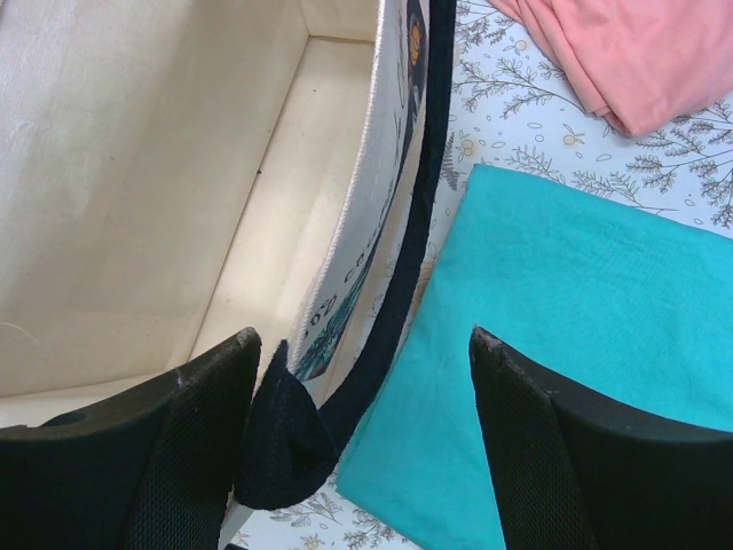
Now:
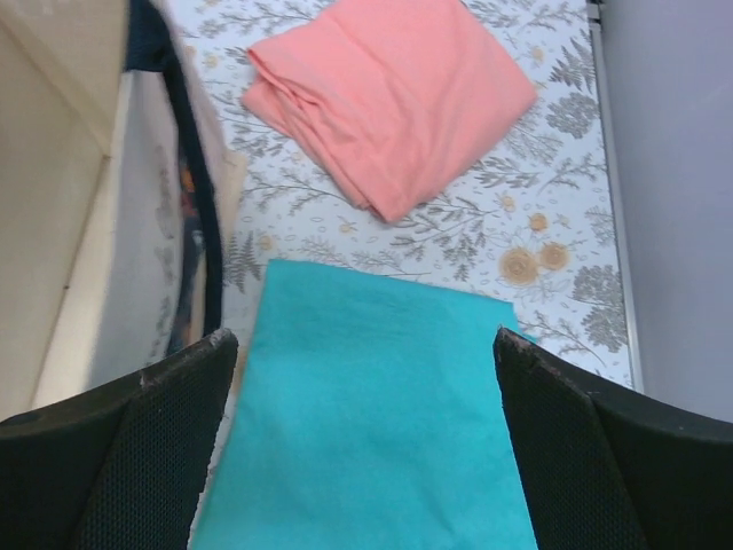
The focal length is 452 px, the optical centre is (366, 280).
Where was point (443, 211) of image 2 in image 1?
[714, 129]
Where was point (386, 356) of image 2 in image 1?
[602, 304]
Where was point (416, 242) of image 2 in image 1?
[664, 167]
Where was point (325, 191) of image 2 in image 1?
[551, 92]
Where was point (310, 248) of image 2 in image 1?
[522, 159]
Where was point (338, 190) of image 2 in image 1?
[568, 91]
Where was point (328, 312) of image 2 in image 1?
[536, 237]
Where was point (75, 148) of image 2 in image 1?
[283, 19]
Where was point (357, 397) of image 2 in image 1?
[555, 344]
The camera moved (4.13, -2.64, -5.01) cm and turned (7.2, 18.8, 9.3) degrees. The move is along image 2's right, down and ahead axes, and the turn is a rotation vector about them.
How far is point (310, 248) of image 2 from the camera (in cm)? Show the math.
Same point in image 1: (522, 159)
Lens distortion: small
With the camera's turn undone = (522, 159) rotated by (-7.2, -18.8, -9.3) degrees = (351, 213)
Shift in x = 351 − 310 = 41 px
Pixels from centre = 351 − 366 = -15 px
Depth = (focal length × move right − pixels from centre × move ahead) / shift = (452 × 4.13 − (-15) × (-5.01)) / 41 = (1866.76 − 75.15) / 41 = 1791.61 / 41 = 43.7 cm
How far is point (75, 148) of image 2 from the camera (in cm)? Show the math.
Same point in image 1: (283, 19)
Lens distortion: small
With the camera's turn undone = (283, 19) rotated by (-7.2, -18.8, -9.3) degrees = (83, 91)
Shift in y = 91 − 148 = -57 px
Pixels from centre = 91 − 280 = -189 px
Depth = (focal length × move down − pixels from centre × move ahead) / shift = (452 × (-2.64) − (-189) × (-5.01)) / (-57) = (-1193.28 − 946.89) / (-57) = -2140.17 / (-57) = 37.5 cm
